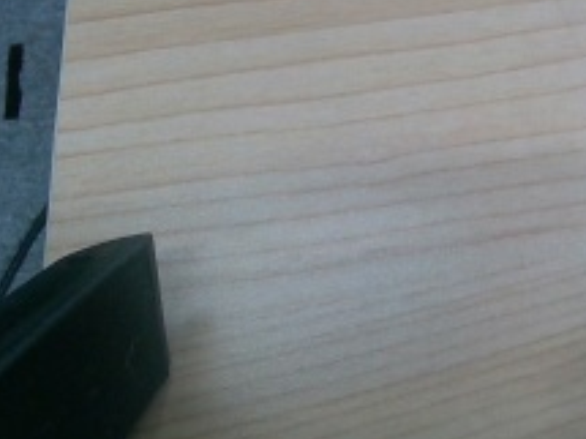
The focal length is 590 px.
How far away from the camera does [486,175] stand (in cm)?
10.7

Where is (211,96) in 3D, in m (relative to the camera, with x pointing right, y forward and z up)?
(-0.016, 0.124, 0.025)

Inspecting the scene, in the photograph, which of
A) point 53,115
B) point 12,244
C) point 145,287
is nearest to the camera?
point 145,287

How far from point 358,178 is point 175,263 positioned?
3.6cm

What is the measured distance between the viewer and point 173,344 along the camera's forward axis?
102mm

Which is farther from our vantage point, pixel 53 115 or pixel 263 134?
pixel 53 115

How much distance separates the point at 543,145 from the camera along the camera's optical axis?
0.108 m

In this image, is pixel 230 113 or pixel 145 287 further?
pixel 230 113

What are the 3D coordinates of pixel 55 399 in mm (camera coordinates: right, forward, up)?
(-24, 66, -19)

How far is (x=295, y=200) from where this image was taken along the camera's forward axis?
111mm

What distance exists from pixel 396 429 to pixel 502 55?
78mm

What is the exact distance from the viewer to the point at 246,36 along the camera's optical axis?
13.0 centimetres

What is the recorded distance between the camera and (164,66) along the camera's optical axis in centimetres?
12.9

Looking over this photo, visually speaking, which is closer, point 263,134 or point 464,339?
point 464,339

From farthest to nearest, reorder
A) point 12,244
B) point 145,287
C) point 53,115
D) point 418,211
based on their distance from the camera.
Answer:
point 53,115 > point 12,244 > point 418,211 > point 145,287

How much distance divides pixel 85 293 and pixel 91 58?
7.9cm

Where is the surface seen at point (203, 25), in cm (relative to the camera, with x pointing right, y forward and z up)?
(-1.9, 13.3, 4.1)

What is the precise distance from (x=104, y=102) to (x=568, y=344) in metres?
0.101

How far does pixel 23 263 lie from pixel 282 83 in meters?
0.856

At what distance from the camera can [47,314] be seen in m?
0.067

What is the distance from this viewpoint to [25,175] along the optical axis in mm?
954

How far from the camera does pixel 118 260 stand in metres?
0.077
